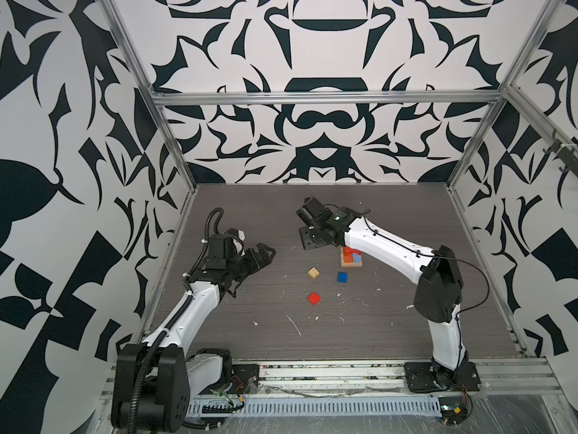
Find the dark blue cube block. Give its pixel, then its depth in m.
(343, 277), 0.949 m
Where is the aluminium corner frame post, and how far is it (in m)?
(183, 161), 1.167 m
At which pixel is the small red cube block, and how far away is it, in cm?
(314, 298), 89.6 cm
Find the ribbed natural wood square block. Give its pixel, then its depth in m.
(313, 272), 0.947 m
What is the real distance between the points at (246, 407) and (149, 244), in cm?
61.8
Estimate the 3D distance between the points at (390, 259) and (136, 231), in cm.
80.6
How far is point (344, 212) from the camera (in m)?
0.636
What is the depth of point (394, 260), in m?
0.547
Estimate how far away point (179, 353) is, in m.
0.423
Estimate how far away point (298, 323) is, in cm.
85.3
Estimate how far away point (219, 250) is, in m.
0.668
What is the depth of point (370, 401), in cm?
72.3
